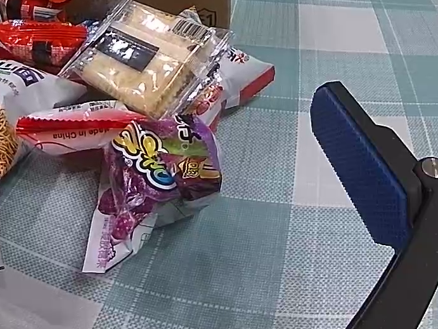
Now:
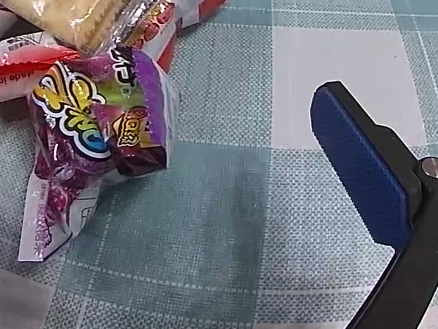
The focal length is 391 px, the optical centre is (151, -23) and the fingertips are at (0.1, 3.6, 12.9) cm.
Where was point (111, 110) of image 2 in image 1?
[175, 157]
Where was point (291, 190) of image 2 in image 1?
[306, 237]
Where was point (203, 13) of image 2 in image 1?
[242, 98]
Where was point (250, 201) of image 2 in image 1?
[272, 243]
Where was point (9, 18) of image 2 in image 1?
[80, 88]
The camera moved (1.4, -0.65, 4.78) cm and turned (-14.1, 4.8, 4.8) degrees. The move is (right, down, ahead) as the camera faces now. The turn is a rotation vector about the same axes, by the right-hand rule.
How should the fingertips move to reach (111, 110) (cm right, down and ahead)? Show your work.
Same point in image 1: (175, 157)
Lens distortion: too large to triangulate
Depth: about 11.6 cm
Right of the camera: about -1.2 cm
Down from the camera: about 4.1 cm
From the fingertips = (right, down, depth) - fingertips = (-1.2, 4.1, 11.6) - (0.1, 3.6, 12.9) = (-1.3, 0.5, -1.3) cm
Between the fingers? yes
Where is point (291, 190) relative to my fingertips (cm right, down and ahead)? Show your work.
Same point in image 1: (306, 237)
Lens distortion: too large to triangulate
Depth: about 13.6 cm
Right of the camera: about 5.7 cm
Down from the camera: about 8.8 cm
From the fingertips = (right, down, depth) - fingertips = (5.7, 8.8, 13.6) - (0.1, 3.6, 12.9) = (5.6, 5.2, 0.7) cm
Between the fingers? no
